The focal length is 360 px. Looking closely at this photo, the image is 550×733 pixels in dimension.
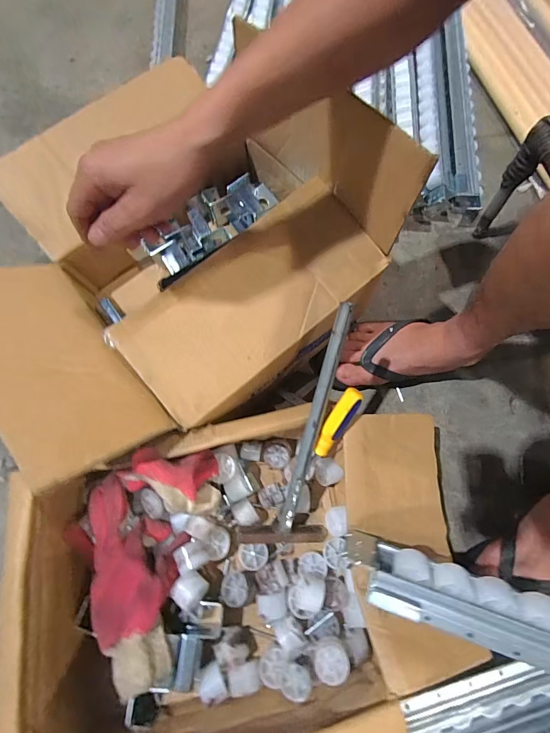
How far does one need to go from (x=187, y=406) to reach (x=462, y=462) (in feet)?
1.290

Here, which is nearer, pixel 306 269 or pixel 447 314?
pixel 306 269

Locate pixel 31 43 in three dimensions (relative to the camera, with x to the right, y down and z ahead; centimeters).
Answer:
(-59.7, -79.9, 89.5)

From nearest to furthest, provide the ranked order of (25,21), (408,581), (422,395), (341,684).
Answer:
(408,581)
(341,684)
(422,395)
(25,21)

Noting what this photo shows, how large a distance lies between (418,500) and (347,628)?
0.166 m

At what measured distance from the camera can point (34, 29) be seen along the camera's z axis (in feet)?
3.028

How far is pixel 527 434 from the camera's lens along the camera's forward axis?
20.56 inches

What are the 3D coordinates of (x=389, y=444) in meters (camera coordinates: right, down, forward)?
(0.138, 0.091, 0.427)

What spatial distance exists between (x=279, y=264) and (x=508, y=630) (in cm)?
41.3

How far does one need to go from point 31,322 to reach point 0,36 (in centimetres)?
98.4

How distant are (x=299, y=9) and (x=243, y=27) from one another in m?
0.161

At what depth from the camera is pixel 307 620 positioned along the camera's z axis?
1.393ft

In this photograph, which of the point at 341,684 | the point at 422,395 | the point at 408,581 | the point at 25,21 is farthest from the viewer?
the point at 25,21

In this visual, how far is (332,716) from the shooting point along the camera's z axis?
33.6 centimetres

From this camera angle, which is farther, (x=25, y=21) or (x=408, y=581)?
(x=25, y=21)

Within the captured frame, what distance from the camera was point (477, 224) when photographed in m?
0.634

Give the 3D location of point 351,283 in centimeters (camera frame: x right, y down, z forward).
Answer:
(9.3, -9.9, 42.4)

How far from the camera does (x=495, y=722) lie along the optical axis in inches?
15.20

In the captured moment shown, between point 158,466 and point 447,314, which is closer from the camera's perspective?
point 158,466

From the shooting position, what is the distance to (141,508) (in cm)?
46.0

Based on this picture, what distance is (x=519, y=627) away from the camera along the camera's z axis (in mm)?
304

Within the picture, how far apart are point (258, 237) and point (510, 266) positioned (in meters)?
0.258

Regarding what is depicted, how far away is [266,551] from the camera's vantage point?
448 millimetres
